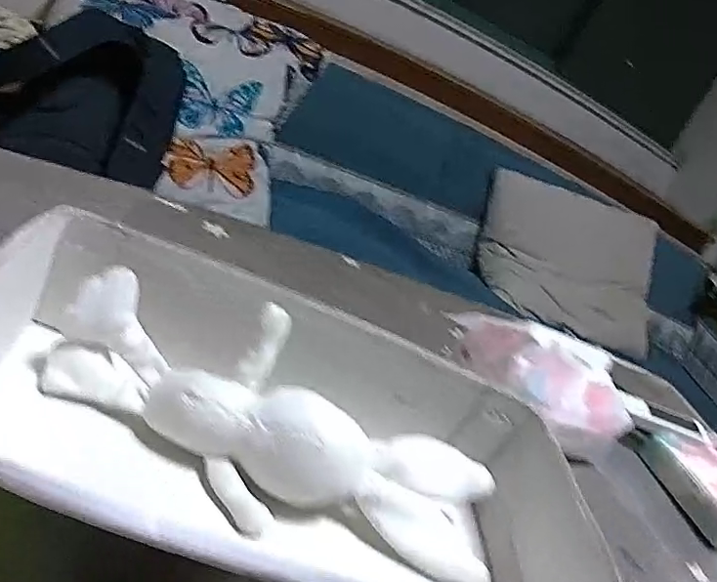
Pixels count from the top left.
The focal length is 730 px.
Question: Where along the depth axis is the spot at (193, 62), counting from the camera? Tell me briefly.
Answer: Around 1.6 meters.

Question: From the camera, how far is the spot at (268, 1)? Tell me briefly.
Answer: Roughly 2.1 meters from the viewpoint.

Question: I'd like to know how much farther the spot at (554, 162) is than the spot at (481, 401) from where the camera is. Tell me briefly.
Answer: The spot at (554, 162) is farther by 2.1 meters.

